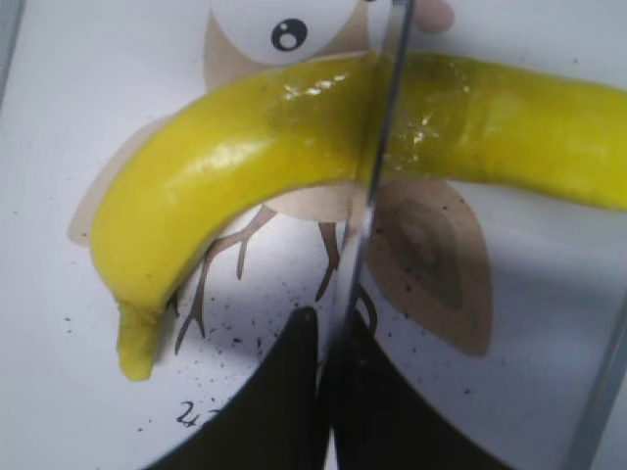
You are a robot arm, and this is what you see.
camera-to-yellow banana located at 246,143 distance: 11.9 cm
